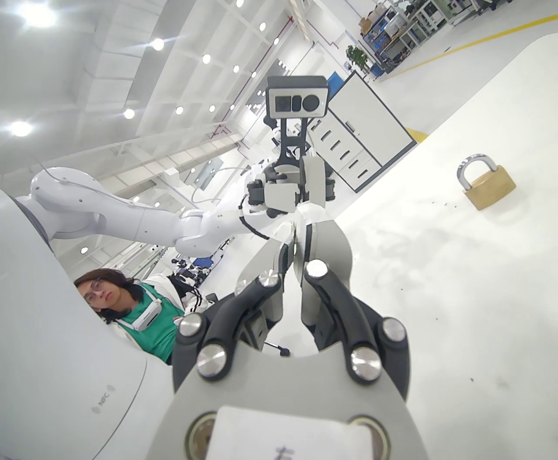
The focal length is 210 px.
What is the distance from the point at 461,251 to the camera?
23.3cm

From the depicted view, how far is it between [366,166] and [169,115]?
4.244 m

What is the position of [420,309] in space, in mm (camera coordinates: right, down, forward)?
(158, 103, 230)

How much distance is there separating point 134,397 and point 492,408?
432mm

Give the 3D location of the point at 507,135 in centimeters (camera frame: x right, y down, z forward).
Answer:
(32.3, -11.9, 27.4)

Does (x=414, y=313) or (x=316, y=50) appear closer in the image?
(x=414, y=313)

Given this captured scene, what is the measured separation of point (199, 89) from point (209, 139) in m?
1.520

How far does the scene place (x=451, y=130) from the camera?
1.291ft

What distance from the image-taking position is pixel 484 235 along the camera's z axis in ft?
0.729

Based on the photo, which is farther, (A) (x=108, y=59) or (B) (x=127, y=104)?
(B) (x=127, y=104)

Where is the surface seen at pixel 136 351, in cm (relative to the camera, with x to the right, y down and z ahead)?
(-27.7, 25.5, 37.5)

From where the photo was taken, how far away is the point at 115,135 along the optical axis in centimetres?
346.1

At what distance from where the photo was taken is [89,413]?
23.8 cm

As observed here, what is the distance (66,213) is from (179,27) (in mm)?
4061

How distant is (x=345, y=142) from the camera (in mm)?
1799

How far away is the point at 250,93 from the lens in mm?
5437

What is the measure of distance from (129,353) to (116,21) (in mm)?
3700

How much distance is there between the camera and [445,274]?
23.2cm

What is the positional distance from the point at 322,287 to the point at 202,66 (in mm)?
5191

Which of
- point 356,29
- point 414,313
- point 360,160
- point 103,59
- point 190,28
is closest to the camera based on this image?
point 414,313

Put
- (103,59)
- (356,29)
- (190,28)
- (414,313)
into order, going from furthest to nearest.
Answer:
(356,29), (190,28), (103,59), (414,313)

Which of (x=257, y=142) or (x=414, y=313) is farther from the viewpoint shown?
(x=257, y=142)

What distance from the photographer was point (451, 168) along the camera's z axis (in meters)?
0.332
